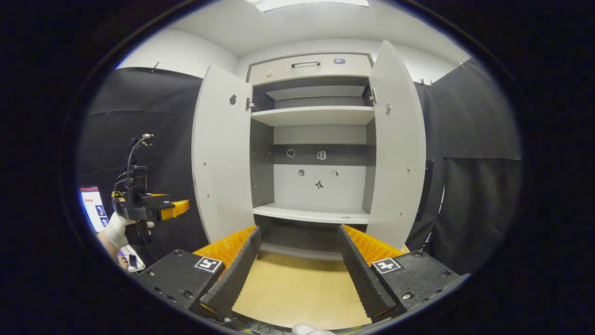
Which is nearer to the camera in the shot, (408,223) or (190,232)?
(408,223)

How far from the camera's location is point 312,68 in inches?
17.41

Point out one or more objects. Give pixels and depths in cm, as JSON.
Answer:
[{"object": "shoe cabinet", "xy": [320, 139], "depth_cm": 77.7}]

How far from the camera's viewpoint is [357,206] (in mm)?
777

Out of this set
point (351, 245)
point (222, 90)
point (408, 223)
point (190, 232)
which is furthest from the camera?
point (190, 232)

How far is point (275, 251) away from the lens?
61.3cm

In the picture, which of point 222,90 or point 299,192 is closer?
point 222,90

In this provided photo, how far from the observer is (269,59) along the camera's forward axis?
0.472 metres

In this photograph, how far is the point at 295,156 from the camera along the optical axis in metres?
0.833

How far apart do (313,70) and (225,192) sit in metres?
0.593

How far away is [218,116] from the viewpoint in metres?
0.379

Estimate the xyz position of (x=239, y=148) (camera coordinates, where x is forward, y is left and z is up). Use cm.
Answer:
(49.5, 21.1, 9.3)

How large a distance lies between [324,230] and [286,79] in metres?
0.894

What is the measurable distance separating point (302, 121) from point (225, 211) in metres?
0.539

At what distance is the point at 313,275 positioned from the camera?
1.791 feet

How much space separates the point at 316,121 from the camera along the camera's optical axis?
65.9 centimetres

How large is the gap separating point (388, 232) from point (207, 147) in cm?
53.6

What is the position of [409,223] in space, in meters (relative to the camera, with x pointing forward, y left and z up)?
(0.198, -0.200, -0.107)
